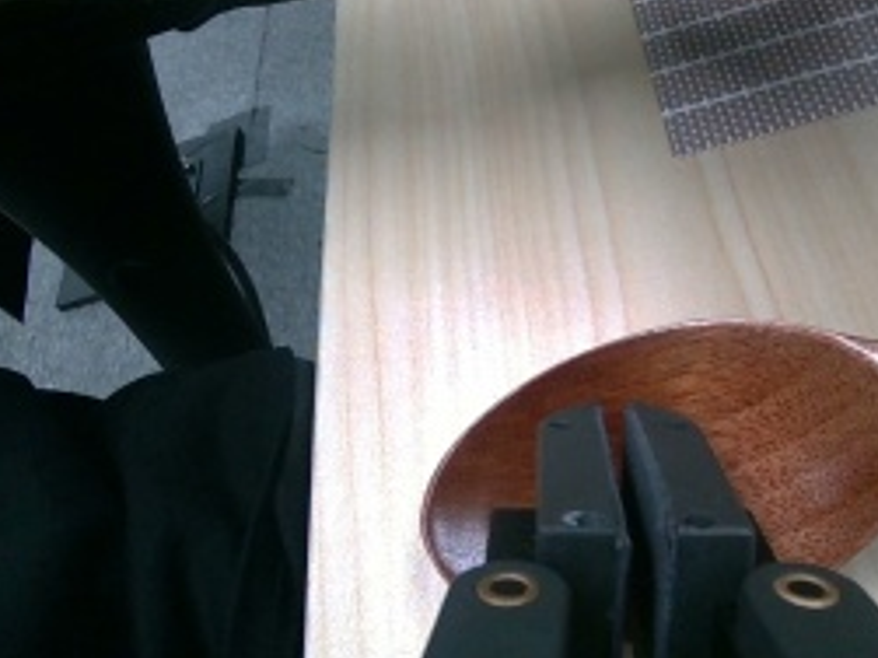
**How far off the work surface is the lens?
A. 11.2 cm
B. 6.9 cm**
A. 11.2 cm

